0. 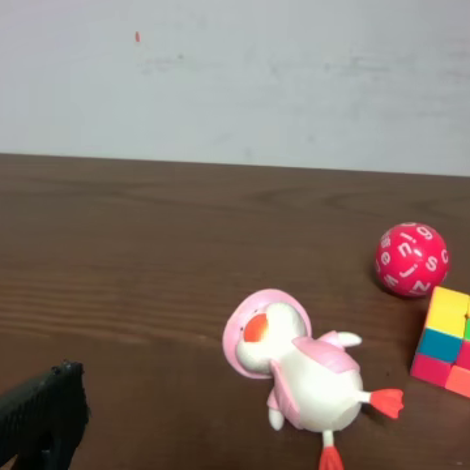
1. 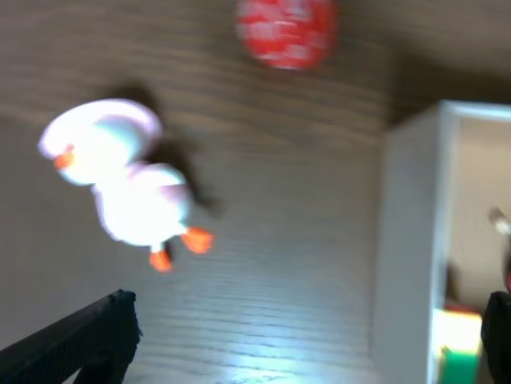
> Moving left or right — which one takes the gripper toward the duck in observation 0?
right
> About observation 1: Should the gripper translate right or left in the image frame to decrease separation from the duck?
left
